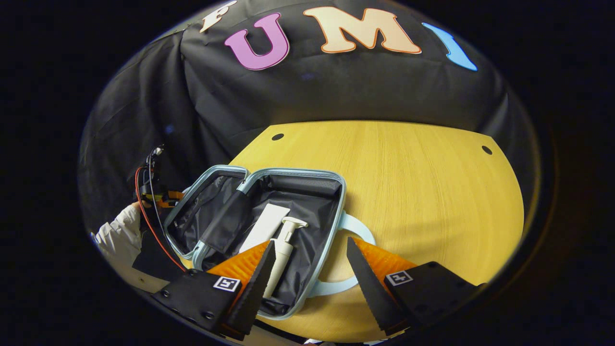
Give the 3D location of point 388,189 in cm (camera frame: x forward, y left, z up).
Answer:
(30.7, -17.9, -3.1)

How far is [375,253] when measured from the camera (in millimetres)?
103

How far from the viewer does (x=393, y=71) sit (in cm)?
37.2

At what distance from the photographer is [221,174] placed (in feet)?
1.609

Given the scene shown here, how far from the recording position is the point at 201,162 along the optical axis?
2.585 ft

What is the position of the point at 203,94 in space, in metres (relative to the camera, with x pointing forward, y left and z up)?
(0.611, 0.589, 0.527)

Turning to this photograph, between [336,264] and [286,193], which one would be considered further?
[286,193]

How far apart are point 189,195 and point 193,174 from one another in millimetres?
453

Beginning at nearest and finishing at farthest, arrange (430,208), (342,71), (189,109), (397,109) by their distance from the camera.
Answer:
(430,208)
(342,71)
(397,109)
(189,109)

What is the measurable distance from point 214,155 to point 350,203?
900 mm

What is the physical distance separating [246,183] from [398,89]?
0.640m

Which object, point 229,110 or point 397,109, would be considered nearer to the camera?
point 397,109

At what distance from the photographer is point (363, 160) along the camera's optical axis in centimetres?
39.8

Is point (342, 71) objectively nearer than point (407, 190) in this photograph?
No

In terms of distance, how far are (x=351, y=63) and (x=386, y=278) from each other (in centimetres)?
62.9

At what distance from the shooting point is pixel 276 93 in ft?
1.892

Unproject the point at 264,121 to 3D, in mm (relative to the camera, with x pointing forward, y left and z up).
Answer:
(715, 215, 317)

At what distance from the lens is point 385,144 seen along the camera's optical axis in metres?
0.429

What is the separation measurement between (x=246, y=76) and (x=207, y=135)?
472 millimetres

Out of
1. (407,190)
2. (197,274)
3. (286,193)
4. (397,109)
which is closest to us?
(197,274)

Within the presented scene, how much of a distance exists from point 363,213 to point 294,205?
0.484 feet

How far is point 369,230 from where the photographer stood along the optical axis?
9.77 inches

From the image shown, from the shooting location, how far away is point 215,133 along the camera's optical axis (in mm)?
801
